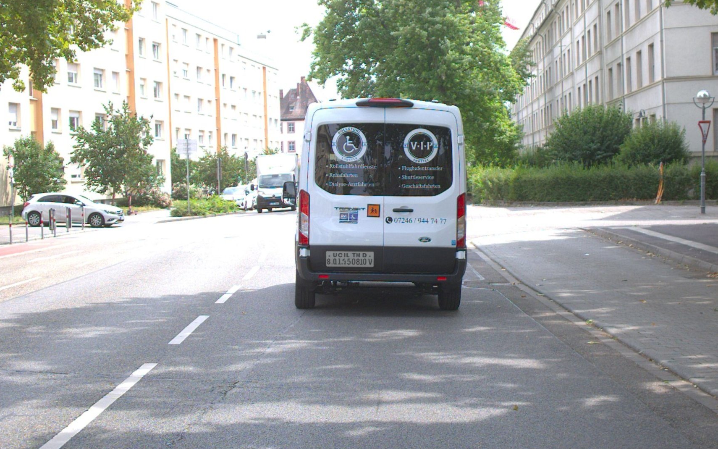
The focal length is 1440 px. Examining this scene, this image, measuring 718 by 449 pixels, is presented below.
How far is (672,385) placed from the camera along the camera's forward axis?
438 inches

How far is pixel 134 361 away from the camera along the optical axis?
40.7 ft

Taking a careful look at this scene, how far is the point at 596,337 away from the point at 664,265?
31.8 feet

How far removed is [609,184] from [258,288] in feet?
111

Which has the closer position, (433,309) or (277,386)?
(277,386)

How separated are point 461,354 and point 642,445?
172 inches

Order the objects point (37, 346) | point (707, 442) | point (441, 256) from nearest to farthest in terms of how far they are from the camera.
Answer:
point (707, 442), point (37, 346), point (441, 256)

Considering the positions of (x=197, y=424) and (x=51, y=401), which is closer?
(x=197, y=424)

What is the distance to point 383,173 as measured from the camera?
15919mm

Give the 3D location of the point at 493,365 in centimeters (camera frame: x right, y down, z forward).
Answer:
(114, 119, 1221)

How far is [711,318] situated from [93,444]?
8893 millimetres

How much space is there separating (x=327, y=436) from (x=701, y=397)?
3120mm

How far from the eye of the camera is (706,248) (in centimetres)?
2537

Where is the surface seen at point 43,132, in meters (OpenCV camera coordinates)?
(-15.92, -4.59, 72.57)

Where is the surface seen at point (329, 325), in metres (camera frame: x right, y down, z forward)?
(-0.31, 1.07, 15.35)

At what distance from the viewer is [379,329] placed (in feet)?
49.0

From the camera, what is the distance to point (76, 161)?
72.2 m

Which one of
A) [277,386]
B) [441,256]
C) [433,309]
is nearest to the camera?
[277,386]

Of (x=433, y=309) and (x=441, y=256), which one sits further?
(x=433, y=309)

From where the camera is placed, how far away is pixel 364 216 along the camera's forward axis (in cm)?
1593

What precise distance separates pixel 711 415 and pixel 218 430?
10.9 ft

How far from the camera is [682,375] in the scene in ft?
38.5

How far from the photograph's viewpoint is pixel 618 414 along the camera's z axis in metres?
9.67
